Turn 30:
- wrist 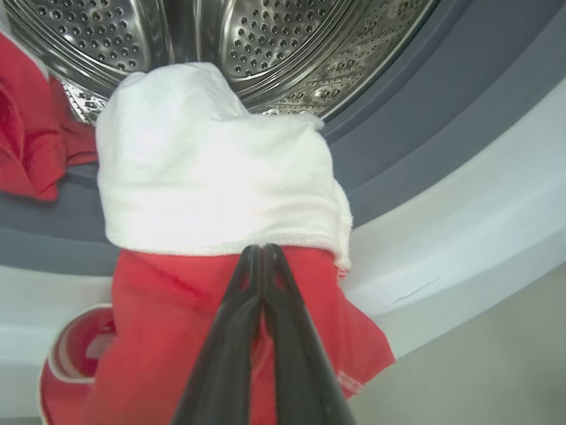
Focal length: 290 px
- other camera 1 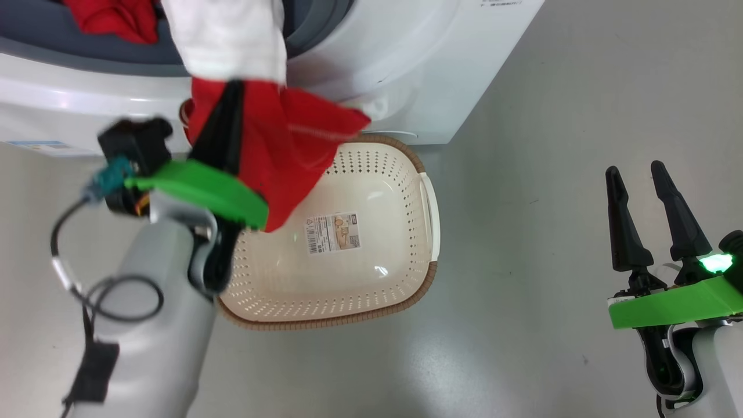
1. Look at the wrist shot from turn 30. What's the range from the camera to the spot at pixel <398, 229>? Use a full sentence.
The distance from the camera to the spot at pixel <398, 229> is 0.145 metres.
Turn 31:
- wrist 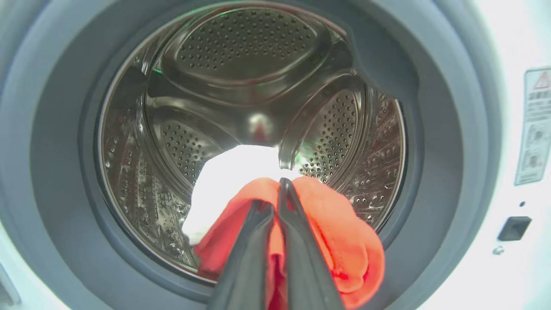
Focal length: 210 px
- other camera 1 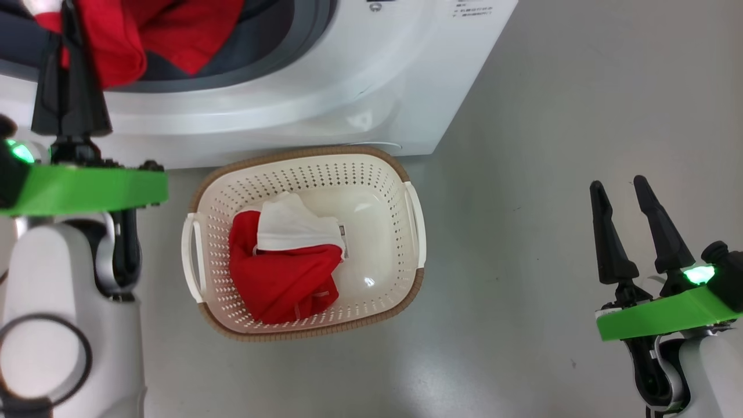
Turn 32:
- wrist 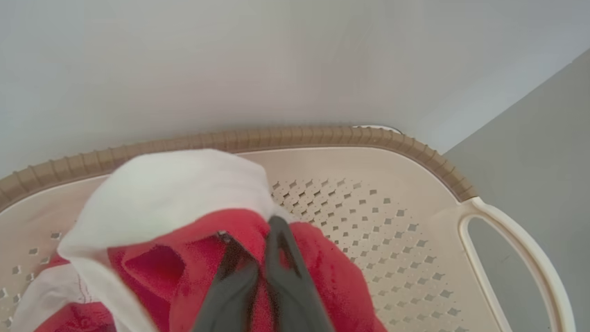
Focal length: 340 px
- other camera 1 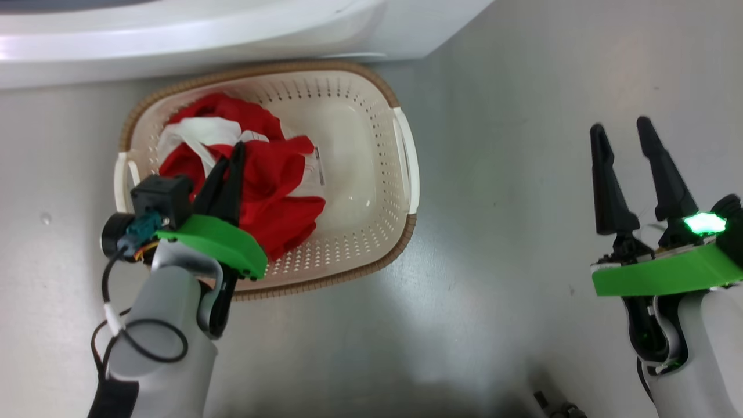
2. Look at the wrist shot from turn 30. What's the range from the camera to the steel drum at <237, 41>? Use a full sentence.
The steel drum at <237, 41> appears at a camera distance of 0.364 metres.
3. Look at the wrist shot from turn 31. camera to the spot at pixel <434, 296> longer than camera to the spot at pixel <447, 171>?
yes
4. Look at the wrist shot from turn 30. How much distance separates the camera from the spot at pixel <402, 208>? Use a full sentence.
The camera is separated from the spot at pixel <402, 208> by 0.136 metres.
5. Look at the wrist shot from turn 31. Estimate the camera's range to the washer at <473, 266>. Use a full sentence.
From the lens, the washer at <473, 266> is about 0.136 metres away.
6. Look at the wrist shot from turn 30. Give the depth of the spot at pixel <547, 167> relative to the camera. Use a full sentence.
The picture puts the spot at pixel <547, 167> at a depth of 0.129 metres.
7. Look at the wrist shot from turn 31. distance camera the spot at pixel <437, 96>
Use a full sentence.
Along the camera's viewing axis, the spot at pixel <437, 96> is 0.107 metres out.
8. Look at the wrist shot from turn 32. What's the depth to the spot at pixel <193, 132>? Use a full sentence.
The scene depth at the spot at pixel <193, 132> is 0.159 metres.
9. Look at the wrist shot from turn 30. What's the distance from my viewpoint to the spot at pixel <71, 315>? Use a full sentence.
The z-distance from the camera to the spot at pixel <71, 315> is 0.145 metres.
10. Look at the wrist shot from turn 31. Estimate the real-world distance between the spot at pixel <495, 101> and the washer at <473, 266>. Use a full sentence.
The straight-line distance between the spot at pixel <495, 101> and the washer at <473, 266> is 0.113 metres.
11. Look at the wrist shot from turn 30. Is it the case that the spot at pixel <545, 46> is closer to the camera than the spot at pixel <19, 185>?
yes
